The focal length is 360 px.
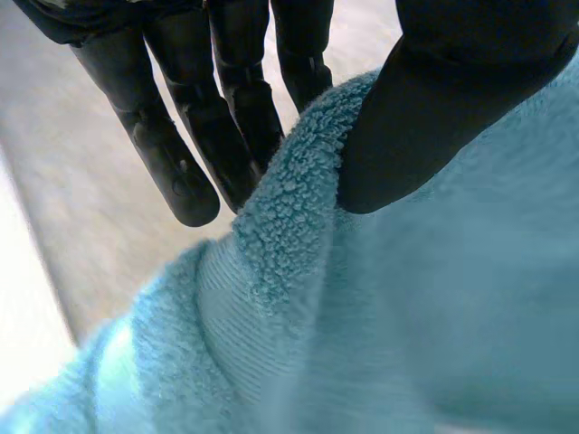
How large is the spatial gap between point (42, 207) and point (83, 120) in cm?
22.7

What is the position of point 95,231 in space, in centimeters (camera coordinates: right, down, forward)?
(-41.0, 2.3, 74.3)

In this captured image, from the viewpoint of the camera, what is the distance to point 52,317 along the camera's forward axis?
0.668 meters

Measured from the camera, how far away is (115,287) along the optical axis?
697 mm

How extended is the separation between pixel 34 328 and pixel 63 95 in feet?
1.866

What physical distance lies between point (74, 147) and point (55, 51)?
324mm

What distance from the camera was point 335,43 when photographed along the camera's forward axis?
2.726 ft

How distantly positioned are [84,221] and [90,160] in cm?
14.8

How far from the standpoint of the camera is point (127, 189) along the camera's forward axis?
2.519 ft

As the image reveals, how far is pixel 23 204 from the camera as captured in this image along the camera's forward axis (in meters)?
0.776

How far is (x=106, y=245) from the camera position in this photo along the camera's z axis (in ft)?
2.393

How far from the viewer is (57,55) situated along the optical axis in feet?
3.032

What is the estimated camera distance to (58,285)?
0.709m

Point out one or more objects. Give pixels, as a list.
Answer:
- towel [380,308]

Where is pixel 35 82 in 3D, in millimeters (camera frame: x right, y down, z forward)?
(-649, -351, 897)
